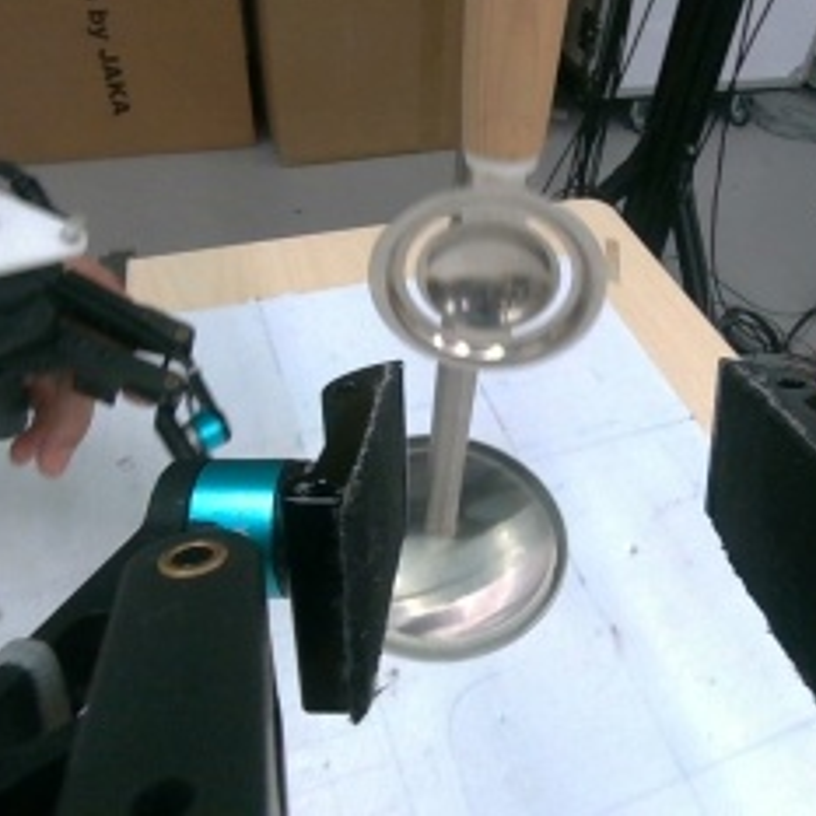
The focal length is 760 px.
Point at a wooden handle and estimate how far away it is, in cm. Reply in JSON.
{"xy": [502, 117], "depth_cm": 18.5}
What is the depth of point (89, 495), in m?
0.432
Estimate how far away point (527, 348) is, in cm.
23.2
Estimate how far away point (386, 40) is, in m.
1.749
